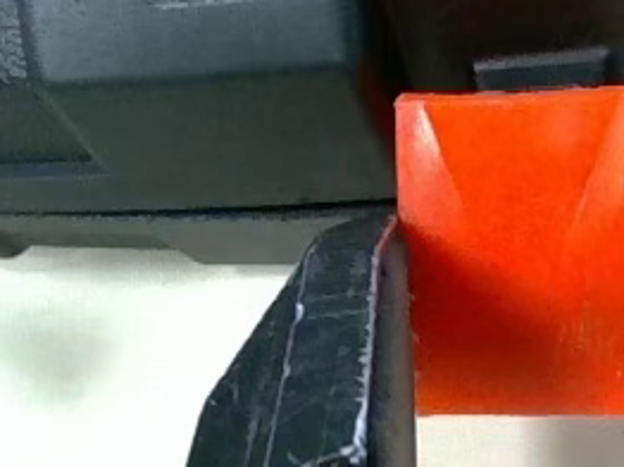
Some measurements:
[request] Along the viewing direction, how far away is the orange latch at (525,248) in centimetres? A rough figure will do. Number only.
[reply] 10
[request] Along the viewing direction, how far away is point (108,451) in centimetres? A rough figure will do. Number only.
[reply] 15
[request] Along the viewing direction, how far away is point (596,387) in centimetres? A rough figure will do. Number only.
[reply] 10
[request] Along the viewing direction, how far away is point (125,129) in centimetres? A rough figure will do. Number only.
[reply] 11
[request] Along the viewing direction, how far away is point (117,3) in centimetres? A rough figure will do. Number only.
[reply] 10
